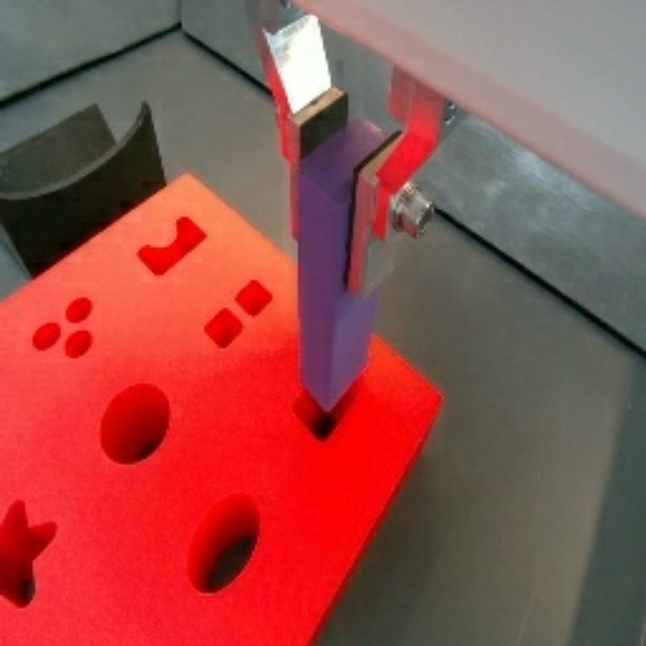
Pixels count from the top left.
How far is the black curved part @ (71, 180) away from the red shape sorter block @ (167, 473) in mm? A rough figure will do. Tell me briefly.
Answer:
It comes to 190 mm.
